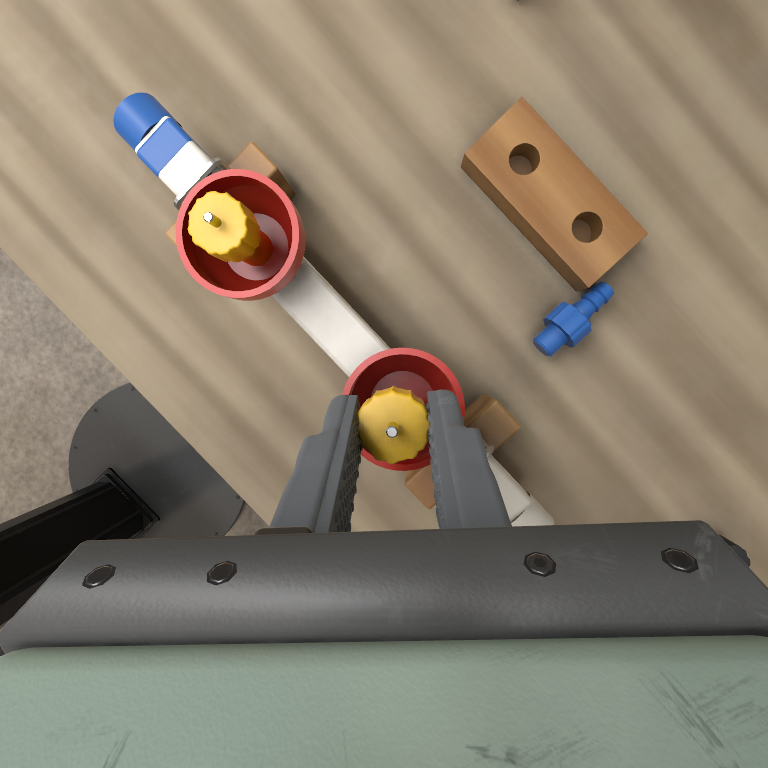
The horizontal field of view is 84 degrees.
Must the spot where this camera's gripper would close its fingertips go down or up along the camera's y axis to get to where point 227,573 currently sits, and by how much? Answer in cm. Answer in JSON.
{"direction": "down", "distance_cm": 1.8}

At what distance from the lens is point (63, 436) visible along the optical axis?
122.1cm

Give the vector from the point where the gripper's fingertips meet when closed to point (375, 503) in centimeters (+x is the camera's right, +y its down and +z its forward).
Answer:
(-1.0, 7.8, 16.0)

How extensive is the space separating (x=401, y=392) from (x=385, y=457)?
0.076ft

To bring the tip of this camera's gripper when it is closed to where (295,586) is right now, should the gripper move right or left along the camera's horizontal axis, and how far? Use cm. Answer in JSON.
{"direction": "left", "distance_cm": 1.7}

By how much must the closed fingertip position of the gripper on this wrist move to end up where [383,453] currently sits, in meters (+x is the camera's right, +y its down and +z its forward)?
(-0.004, 0.012, -0.015)

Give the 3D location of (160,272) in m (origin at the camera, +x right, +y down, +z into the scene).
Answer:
(-0.166, -0.083, 0.318)

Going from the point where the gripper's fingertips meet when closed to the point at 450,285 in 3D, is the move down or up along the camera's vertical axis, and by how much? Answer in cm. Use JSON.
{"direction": "up", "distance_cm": 8.3}

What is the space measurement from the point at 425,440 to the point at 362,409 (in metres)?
0.024

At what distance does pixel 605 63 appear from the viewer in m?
0.290

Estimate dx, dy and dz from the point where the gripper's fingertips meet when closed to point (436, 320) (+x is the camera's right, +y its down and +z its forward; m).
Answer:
(0.034, -0.058, 0.147)

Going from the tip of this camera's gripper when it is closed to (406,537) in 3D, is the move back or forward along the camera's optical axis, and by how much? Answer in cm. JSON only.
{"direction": "back", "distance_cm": 9.0}

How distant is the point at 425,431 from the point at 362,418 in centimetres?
2.2

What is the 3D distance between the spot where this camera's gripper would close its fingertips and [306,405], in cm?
16.9

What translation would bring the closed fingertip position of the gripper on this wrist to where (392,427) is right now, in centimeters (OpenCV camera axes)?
(-0.1, 0.2, -2.4)

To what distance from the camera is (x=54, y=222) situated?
0.319 m

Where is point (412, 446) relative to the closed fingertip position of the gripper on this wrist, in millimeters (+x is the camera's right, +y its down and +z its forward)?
(6, 9, -16)

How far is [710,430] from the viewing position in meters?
0.306

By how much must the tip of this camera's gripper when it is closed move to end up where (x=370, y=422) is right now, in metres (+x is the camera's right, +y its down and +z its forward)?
(-0.009, 0.001, -0.016)

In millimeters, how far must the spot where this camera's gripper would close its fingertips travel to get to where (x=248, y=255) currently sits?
99
